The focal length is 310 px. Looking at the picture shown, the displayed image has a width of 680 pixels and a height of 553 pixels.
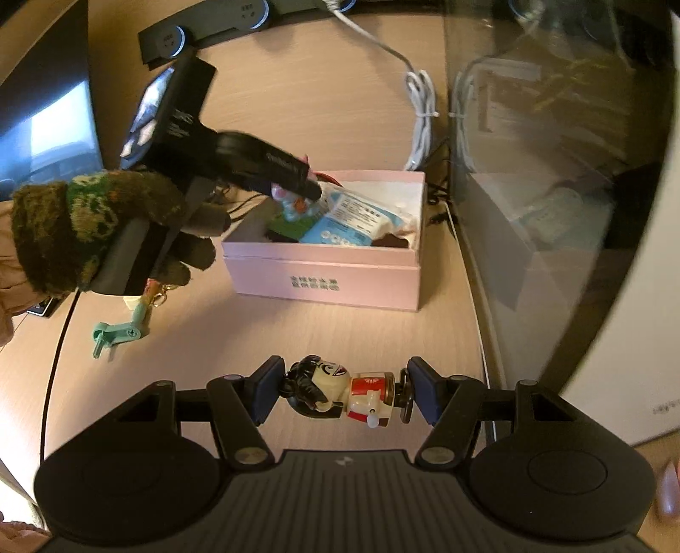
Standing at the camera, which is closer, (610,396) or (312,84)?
(610,396)

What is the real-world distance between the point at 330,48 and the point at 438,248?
0.333 metres

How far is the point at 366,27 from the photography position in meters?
0.349

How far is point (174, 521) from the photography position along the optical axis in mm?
35

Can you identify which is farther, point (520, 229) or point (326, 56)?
point (326, 56)

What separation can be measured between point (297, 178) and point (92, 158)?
42.0 centimetres

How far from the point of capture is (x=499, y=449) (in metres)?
0.055

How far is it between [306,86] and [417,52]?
0.176 meters

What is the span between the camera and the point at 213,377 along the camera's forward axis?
0.888 ft

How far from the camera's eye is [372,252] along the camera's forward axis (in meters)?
0.279

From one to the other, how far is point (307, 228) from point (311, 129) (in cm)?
23.4

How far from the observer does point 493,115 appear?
0.209 meters

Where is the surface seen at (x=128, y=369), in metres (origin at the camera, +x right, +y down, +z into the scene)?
(-0.235, 0.088, 0.283)

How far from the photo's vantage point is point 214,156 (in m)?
0.208

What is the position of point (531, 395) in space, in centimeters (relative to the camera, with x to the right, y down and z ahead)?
(5.3, 3.1, 7.7)

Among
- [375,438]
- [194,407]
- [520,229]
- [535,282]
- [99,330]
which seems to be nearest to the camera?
[194,407]

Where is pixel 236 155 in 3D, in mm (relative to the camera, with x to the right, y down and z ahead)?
(-79, -96, 210)

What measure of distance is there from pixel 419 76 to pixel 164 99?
13.15 inches

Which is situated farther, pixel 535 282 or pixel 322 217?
pixel 322 217

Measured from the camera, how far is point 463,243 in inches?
13.15

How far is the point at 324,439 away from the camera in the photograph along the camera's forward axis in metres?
0.220

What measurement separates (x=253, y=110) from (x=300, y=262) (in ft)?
1.063

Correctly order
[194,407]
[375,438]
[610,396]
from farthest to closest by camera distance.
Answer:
[375,438] > [610,396] > [194,407]
